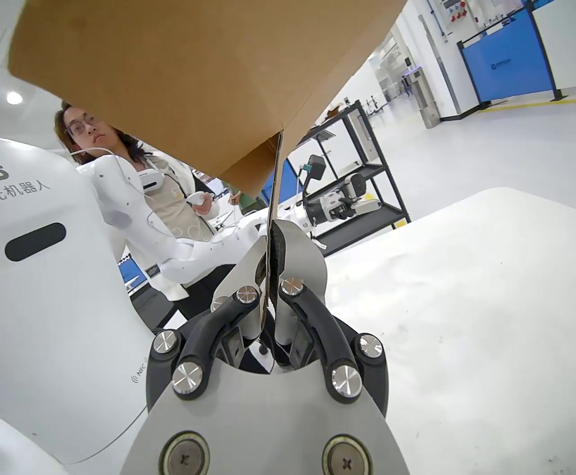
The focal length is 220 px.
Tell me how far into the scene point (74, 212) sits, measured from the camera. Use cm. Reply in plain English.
The distance from the camera to point (74, 212) is 27.4 cm.
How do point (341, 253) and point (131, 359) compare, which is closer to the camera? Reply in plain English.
Checking point (341, 253) against point (131, 359), the one with less depth is point (131, 359).
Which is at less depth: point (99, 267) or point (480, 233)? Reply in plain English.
Measured from the camera, the closer of point (99, 267) and point (480, 233) is point (99, 267).
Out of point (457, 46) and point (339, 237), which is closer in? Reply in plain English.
Between point (339, 237) and point (457, 46), the nearer to the camera turns out to be point (339, 237).
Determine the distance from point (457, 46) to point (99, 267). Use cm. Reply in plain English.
As the crow flies, point (457, 46) to point (99, 267) is 467.7 cm.
